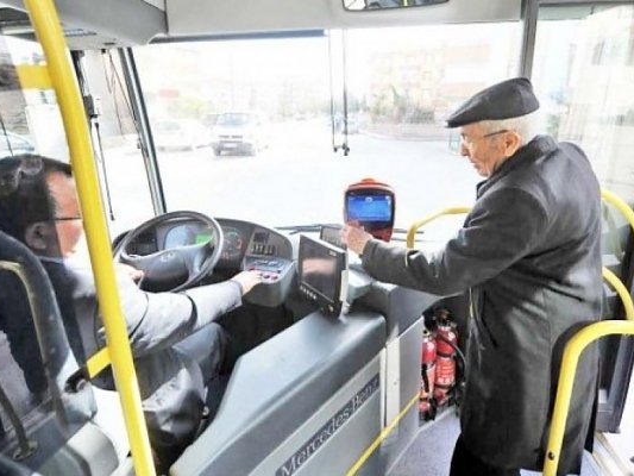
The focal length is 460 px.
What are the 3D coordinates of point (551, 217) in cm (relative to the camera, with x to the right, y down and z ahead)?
(65, -6, 129)

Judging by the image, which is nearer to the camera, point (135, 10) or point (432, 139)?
point (135, 10)

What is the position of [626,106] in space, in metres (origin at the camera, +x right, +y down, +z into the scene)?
(1.42, -0.61, 2.16)

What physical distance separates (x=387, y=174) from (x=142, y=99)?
1.47 m

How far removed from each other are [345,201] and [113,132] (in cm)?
148

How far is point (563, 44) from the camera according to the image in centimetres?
212

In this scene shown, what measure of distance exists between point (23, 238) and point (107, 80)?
2.03 m

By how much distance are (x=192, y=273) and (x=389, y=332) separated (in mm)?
845

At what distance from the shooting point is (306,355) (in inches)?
56.7

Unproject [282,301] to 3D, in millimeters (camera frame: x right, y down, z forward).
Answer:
(-156, 285, 2042)

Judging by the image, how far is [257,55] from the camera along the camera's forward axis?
2340 millimetres

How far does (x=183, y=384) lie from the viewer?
4.41 ft

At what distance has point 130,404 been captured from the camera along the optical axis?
0.74 metres

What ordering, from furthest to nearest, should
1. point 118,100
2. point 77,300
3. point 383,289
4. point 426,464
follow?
point 118,100, point 426,464, point 383,289, point 77,300

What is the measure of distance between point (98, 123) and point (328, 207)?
1.34 meters

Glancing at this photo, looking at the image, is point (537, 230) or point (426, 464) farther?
point (426, 464)

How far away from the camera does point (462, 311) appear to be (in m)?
2.60

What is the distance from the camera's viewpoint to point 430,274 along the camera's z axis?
4.63ft

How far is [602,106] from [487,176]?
45.0 inches

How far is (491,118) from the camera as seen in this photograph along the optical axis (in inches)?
53.2

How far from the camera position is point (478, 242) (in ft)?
4.31

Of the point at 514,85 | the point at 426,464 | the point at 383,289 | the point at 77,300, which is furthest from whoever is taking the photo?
the point at 426,464

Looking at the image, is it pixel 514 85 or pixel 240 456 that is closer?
pixel 240 456
